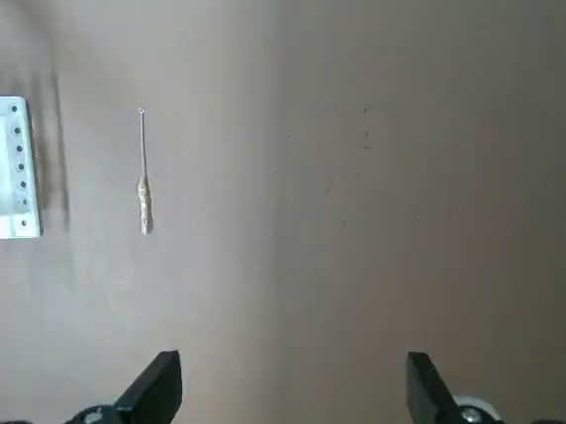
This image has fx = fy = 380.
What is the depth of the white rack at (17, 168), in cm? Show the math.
Physical size ≈ 21.4 cm
Edge pixels: (20, 97), (20, 237)
Size in the image = 237 − 97 = 140 px
Distance from the camera = focal length × physical size ÷ size in the image = 380 × 21.4 ÷ 140 = 58.1 cm
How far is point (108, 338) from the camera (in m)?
0.637
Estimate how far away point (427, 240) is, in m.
0.598
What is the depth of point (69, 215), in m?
0.611
